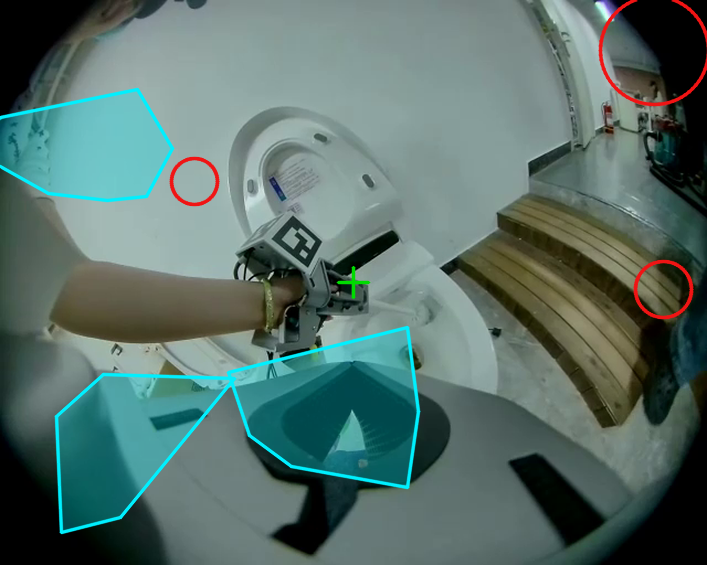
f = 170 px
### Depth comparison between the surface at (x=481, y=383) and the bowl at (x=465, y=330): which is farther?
the bowl at (x=465, y=330)

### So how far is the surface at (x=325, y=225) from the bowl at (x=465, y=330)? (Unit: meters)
approx. 0.455 m

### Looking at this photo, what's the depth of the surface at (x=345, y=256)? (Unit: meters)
approx. 0.478 m

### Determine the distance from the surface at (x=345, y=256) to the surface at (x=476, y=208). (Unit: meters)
approx. 0.749 m

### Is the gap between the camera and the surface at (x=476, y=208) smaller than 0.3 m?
nope

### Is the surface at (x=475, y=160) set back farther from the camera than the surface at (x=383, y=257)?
yep

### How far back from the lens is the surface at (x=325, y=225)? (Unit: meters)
approx. 0.484 m

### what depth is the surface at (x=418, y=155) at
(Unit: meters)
approx. 0.532 m

